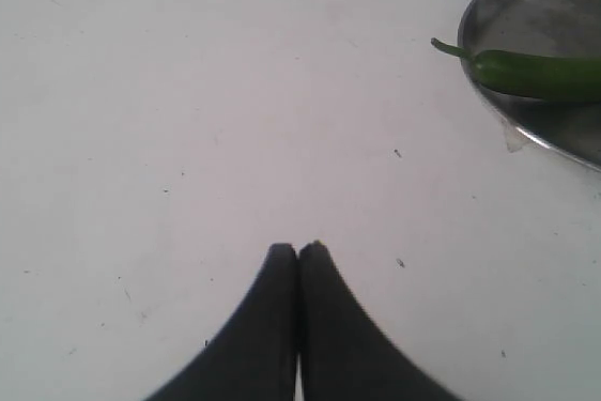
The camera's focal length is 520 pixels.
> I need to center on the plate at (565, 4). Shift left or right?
right
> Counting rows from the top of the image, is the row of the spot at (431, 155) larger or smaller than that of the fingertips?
smaller
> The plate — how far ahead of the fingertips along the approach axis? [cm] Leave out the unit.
30.2
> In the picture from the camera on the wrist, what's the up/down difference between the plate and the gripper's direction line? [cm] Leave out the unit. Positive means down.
-2.9
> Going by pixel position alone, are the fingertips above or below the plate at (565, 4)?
below
